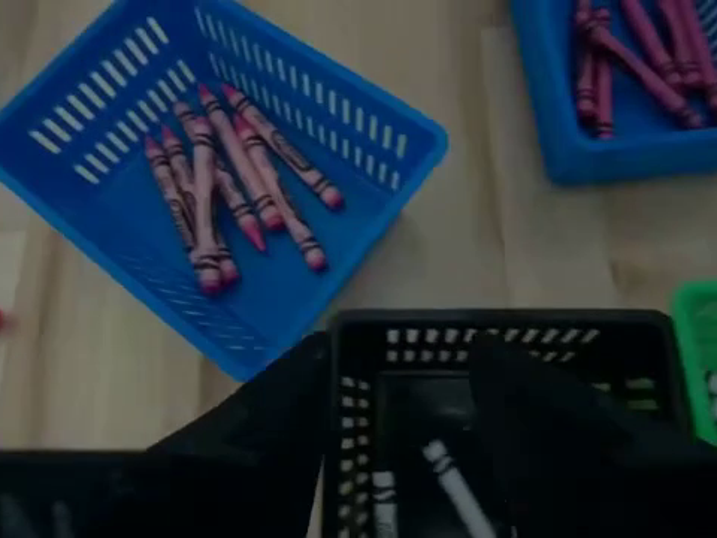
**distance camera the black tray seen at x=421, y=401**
7.9 inches

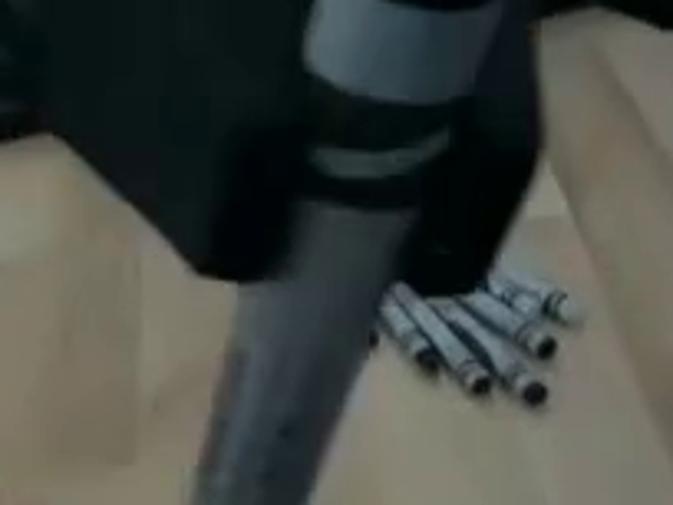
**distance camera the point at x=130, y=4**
2.6 inches

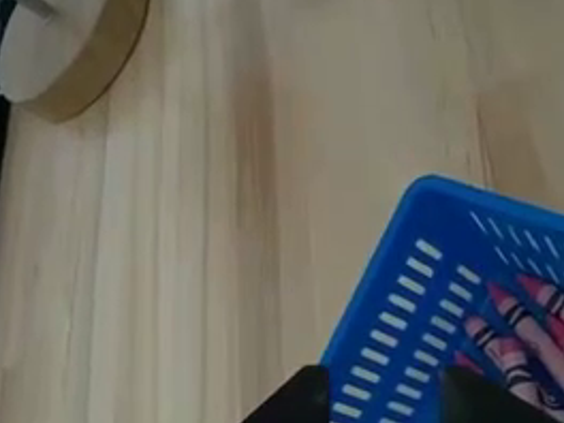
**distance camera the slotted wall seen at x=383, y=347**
9.4 inches

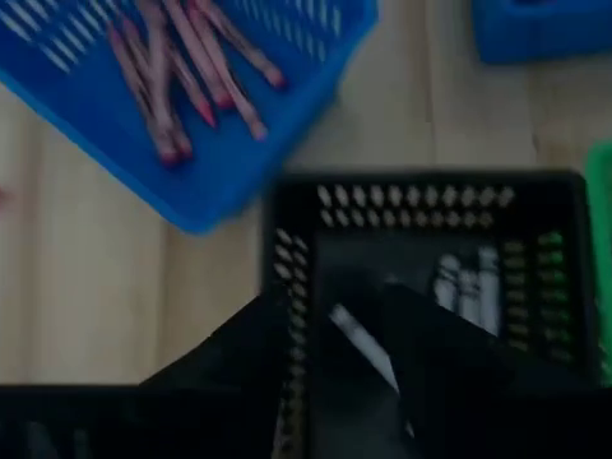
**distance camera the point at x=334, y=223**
7.3 inches

